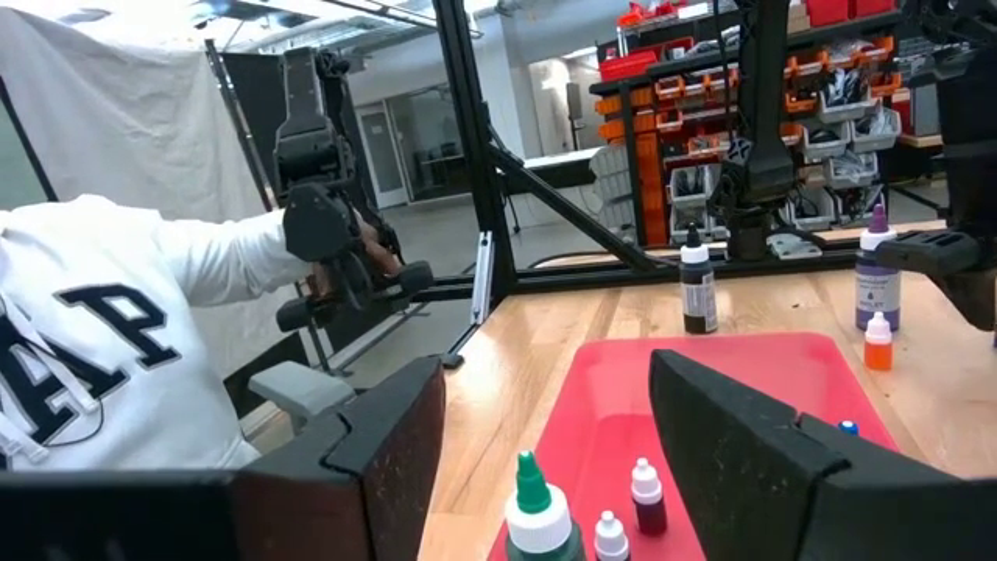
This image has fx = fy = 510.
Q: Determine the axial distance between the fingertips and the white sweatshirt seen at (111, 374). Tell me briefly.
A: Roughly 255 mm.
Q: how much to move the arm left or right and up or down so it lines up with the white sweatshirt seen at (111, 374)
Tell me briefly.
A: You'd go 327 mm left and 156 mm down.
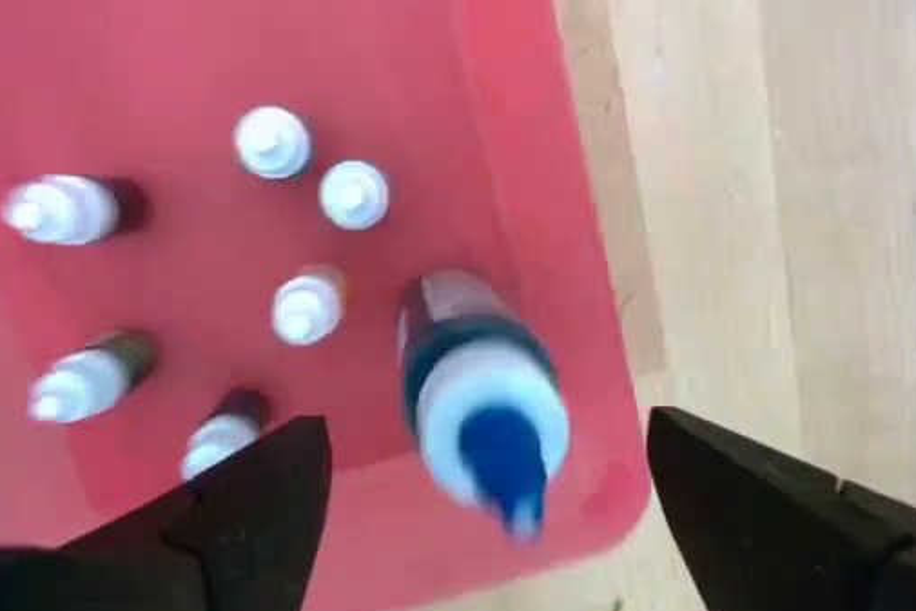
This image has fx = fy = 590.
Q: how much to move the arm left or right and up or down so it lines up with the bigger blue-tipped bottle seen at (479, 408)
Tell me briefly.
A: You'd go 3 mm left and 5 mm up.
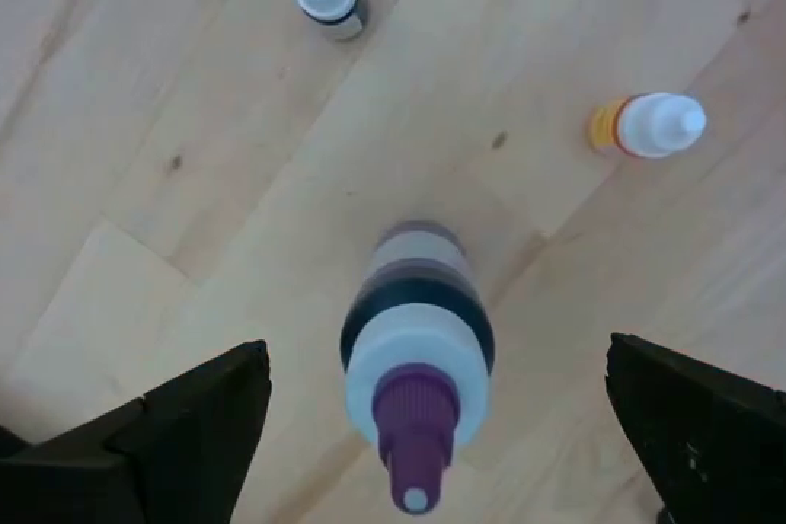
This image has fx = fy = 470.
Q: how much to move the arm left or right and up or down so it lines up with the orange-tipped bottle seen at (645, 125)
Tell me briefly.
A: You'd go 57 mm right and 48 mm up.
